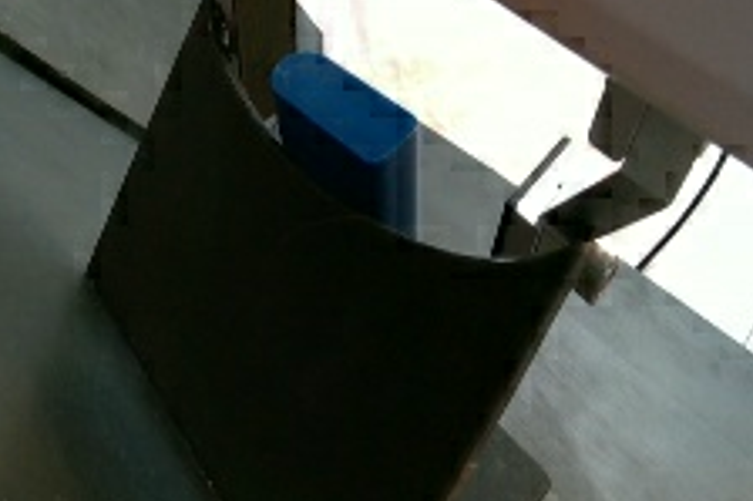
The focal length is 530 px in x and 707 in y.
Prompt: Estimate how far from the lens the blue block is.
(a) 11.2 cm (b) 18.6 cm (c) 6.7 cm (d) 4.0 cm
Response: a

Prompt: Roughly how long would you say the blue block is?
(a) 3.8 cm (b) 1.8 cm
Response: a

